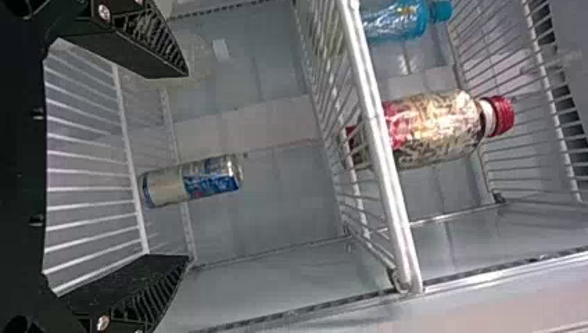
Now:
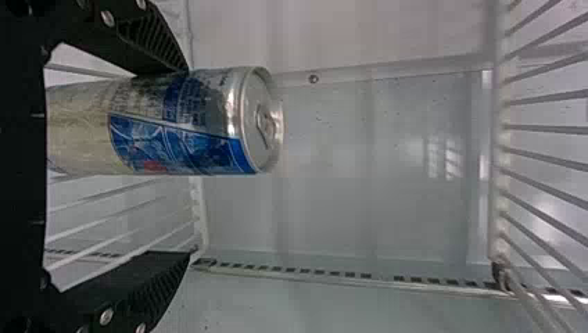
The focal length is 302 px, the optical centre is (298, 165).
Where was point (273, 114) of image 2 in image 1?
[239, 170]
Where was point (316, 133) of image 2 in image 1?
[251, 182]
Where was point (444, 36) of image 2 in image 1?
[301, 130]
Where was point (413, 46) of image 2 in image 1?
[290, 135]
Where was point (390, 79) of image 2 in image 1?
[283, 151]
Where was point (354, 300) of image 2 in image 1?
[284, 255]
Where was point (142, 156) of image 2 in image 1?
[196, 188]
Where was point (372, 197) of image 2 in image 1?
[285, 210]
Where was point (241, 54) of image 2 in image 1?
[207, 147]
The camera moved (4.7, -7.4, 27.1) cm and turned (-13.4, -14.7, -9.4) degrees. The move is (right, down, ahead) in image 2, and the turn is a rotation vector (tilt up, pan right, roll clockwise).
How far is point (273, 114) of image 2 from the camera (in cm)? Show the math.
Match in image 1: (239, 170)
Lens distortion: small
Without the rotation = (239, 170) rotated by (13.4, 14.7, 9.4) degrees = (323, 95)
Disparity in x = 323 − 273 = 50 px
Pixels from centre = 323 − 298 = 25 px
Depth = (focal length × move right − pixels from centre × move ahead) / disparity = (302 × 4.7 − 25 × 27.1) / 50 = (1419.4 − 677.5) / 50 = 741.9 / 50 = 14.8 cm
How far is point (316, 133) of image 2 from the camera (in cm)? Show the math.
Match in image 1: (251, 182)
Lens distortion: small
Without the rotation = (251, 182) rotated by (13.4, 14.7, 9.4) degrees = (333, 109)
Disparity in y = 109 − 133 = -24 px
Pixels from centre = 109 − 165 = -56 px
Depth = (focal length × move down − pixels from centre × move ahead) / disparity = (302 × (-7.4) − (-56) × 27.1) / (-24) = (-2234.8 − (-1517.6)) / (-24) = -717.2 / (-24) = 29.9 cm
